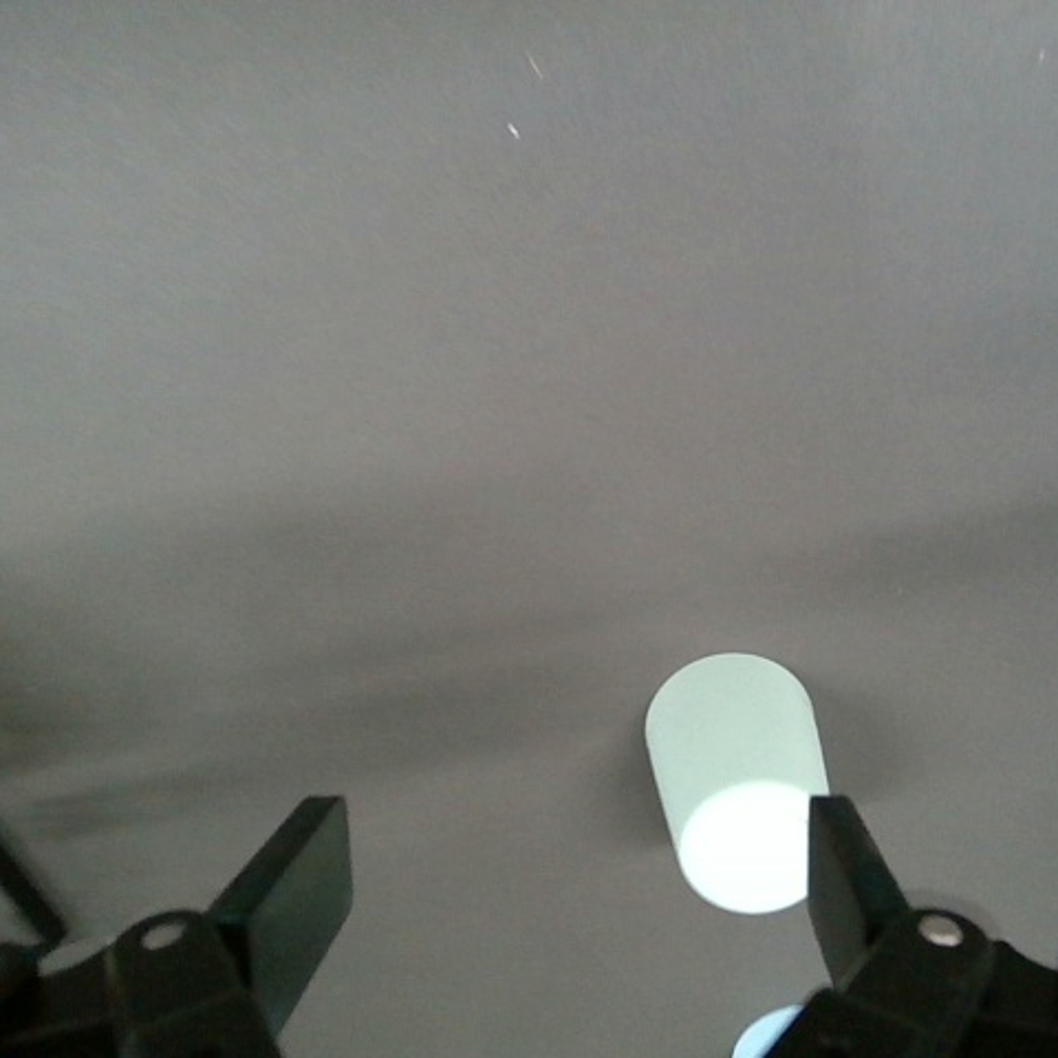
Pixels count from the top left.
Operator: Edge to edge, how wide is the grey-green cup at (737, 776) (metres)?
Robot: About 0.063 metres
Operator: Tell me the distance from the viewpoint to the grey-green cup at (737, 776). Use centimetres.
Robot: About 29.3 centimetres
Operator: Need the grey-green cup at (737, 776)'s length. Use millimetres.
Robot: About 103 millimetres
